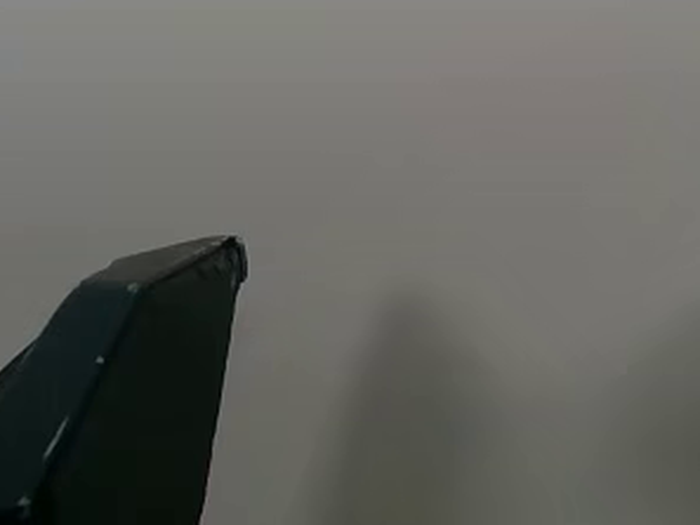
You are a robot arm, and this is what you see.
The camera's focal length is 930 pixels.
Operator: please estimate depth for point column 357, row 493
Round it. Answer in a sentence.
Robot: The estimated depth of point column 357, row 493 from the camera is 12 centimeters.
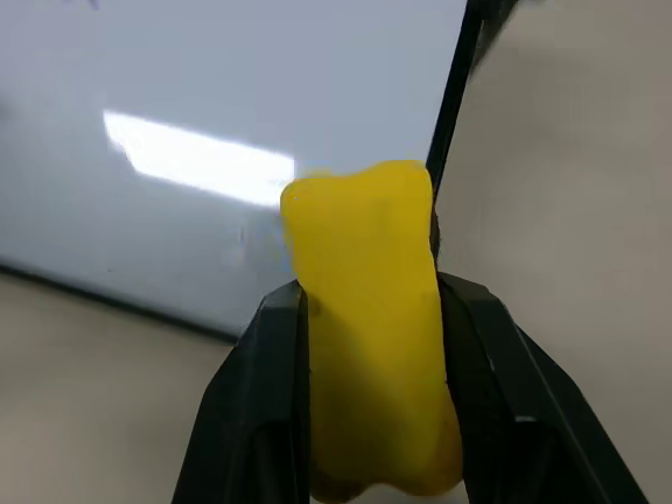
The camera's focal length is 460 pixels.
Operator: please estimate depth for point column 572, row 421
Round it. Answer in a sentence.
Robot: The estimated depth of point column 572, row 421 from the camera is 6 centimeters.
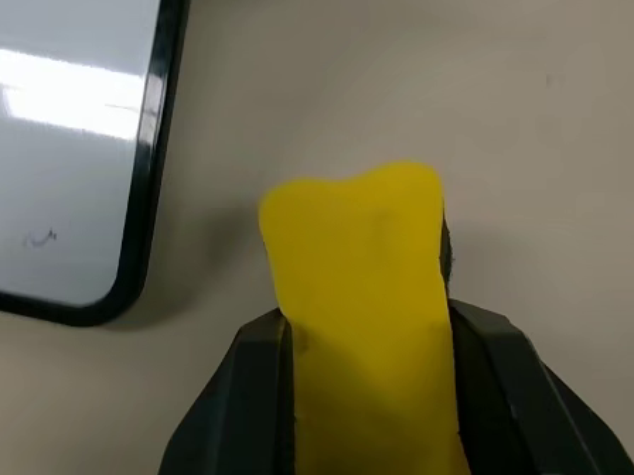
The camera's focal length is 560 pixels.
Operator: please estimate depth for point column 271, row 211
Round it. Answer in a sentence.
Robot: The estimated depth of point column 271, row 211 from the camera is 10 centimeters.
